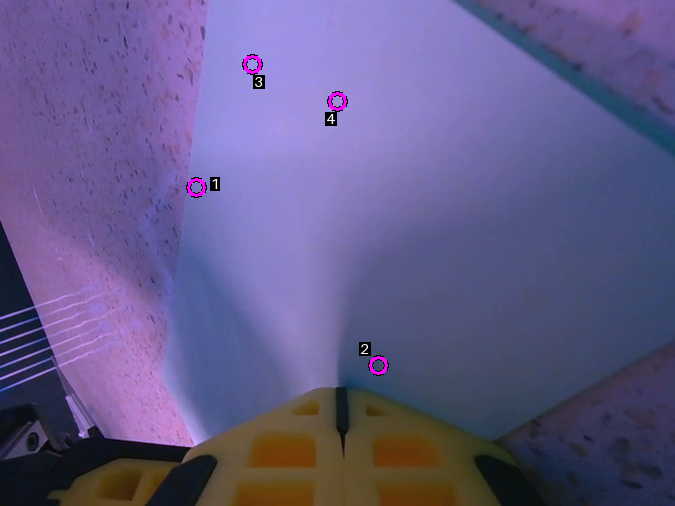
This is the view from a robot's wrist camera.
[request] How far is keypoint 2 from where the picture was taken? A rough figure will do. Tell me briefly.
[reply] 0.08 m.
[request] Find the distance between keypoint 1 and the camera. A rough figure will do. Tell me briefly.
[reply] Roughly 0.11 m.
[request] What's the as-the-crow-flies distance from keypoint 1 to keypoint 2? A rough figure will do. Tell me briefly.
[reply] I'd say 0.07 m.
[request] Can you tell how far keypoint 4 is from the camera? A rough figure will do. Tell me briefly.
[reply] The camera is 0.07 m from keypoint 4.
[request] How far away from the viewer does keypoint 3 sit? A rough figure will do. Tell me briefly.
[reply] About 0.08 m from the camera.
